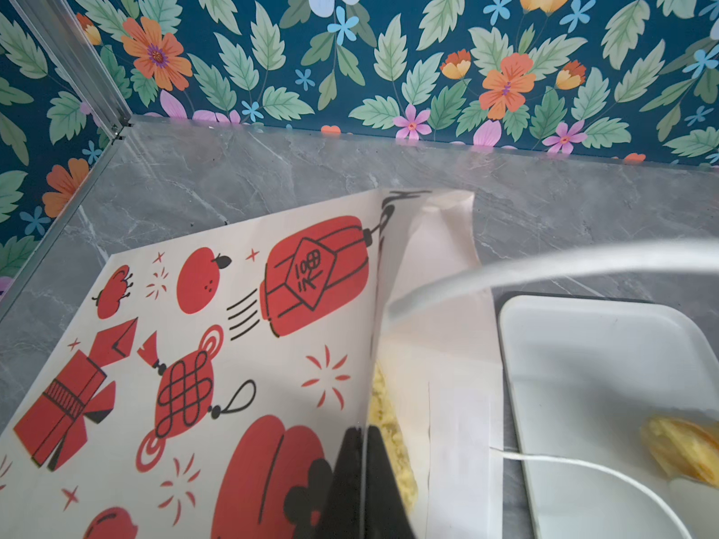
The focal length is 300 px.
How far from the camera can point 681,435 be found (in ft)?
0.759

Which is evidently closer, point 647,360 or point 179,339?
point 179,339

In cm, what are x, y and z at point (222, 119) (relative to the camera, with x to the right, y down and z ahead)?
(-22.2, -22.8, 49.8)

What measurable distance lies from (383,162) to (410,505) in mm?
386

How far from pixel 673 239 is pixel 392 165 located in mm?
382

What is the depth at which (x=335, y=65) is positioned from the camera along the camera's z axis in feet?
1.382

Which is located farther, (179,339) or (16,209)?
(16,209)

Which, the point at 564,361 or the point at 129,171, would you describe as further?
the point at 129,171

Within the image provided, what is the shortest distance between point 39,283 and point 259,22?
15.00 inches

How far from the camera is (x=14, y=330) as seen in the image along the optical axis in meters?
0.303

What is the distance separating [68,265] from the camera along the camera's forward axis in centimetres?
34.3

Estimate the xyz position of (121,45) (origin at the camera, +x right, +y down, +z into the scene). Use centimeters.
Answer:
(-32.6, -28.9, 42.3)

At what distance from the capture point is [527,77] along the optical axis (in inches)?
16.24

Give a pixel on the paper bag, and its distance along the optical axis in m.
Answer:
(212,373), 0.187 m

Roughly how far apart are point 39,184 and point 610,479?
0.717 metres

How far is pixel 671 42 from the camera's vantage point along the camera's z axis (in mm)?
369

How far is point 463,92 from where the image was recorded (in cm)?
43.5

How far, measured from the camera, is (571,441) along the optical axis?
263 millimetres
